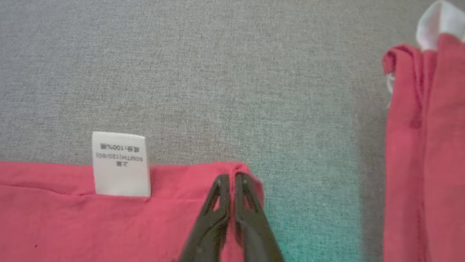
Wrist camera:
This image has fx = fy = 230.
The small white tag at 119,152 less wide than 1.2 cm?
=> nope
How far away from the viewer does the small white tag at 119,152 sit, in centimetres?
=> 10.7
